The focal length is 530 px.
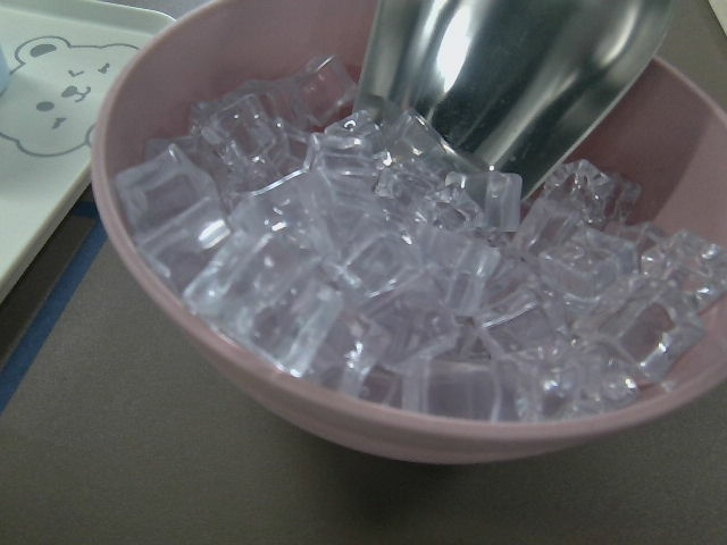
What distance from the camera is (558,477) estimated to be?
0.200m

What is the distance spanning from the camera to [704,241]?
0.170 metres

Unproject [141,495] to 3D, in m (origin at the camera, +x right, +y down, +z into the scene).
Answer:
(-0.079, 0.078, 0.187)

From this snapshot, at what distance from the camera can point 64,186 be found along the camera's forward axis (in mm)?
263

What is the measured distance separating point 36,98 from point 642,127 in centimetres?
31.1

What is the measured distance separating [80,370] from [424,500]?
5.65 inches

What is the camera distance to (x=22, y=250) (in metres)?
0.227

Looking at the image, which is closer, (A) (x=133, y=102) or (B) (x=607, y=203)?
(A) (x=133, y=102)

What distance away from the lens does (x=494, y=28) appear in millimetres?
188

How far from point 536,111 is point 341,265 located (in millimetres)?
95

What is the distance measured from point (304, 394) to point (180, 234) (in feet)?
0.227

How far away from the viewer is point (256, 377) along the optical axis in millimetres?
120

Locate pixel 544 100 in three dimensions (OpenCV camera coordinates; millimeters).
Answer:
(65, -63, 191)

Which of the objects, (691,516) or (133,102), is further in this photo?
(691,516)

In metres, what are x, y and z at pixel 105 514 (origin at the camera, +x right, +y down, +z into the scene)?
(-0.090, 0.083, 0.183)

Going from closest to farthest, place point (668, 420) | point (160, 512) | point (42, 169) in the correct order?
1. point (160, 512)
2. point (668, 420)
3. point (42, 169)

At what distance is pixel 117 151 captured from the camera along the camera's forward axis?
0.155m

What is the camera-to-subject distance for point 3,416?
0.653 feet

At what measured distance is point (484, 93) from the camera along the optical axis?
196mm

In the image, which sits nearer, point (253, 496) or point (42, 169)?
point (253, 496)

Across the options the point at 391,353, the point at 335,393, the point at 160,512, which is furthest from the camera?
the point at 160,512

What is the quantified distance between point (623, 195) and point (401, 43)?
0.339 ft

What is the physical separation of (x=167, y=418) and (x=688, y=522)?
19.9cm
